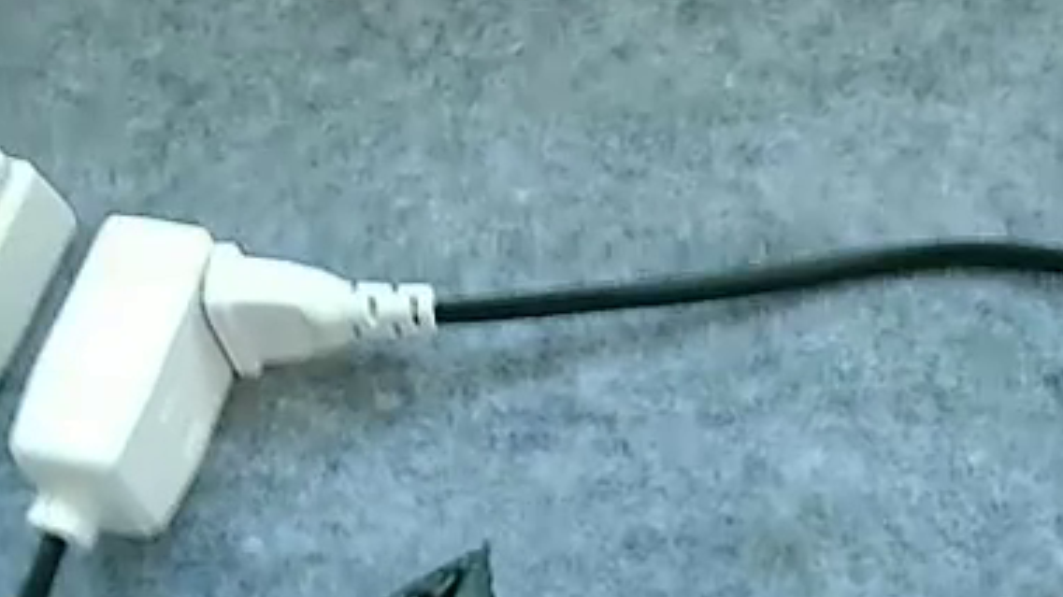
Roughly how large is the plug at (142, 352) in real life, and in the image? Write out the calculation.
Real span: about 5.7 cm
Endpoints: (67, 540), (192, 228)
Span in the image = sqrt((192 - 67)^2 + (540 - 228)^2) = 336 px
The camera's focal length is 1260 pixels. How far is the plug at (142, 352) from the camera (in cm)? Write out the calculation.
Distance = focal length * real span / span in the image = 1260 * 5.7 / 336 = 21.4 cm
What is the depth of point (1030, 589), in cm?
20.0
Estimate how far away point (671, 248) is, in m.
0.236
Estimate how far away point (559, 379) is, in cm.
22.8
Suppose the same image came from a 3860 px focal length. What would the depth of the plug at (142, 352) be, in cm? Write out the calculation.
Distance = focal length * real span / span in the image = 3860 * 5.7 / 336 = 65.5 cm
